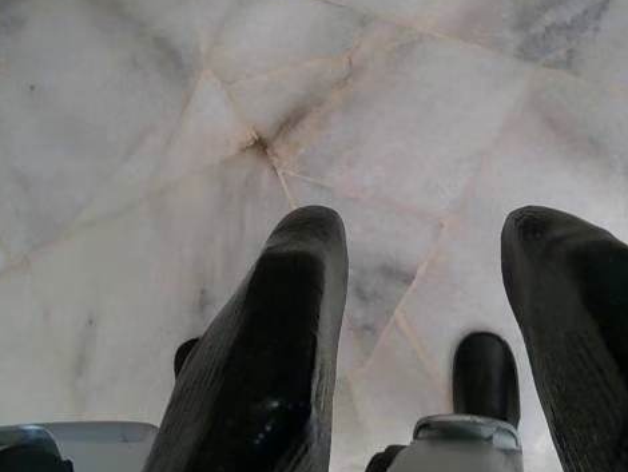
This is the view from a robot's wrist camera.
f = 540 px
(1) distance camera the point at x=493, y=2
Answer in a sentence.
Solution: The depth of the point at x=493, y=2 is 0.668 meters.
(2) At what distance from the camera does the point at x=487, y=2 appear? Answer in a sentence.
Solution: The camera depth at the point at x=487, y=2 is 0.670 meters.
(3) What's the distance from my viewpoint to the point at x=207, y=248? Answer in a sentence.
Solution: The camera is separated from the point at x=207, y=248 by 0.716 meters.
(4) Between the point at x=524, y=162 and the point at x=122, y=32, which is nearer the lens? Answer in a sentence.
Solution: Measured from the camera, the closer of the point at x=122, y=32 and the point at x=524, y=162 is the point at x=524, y=162.
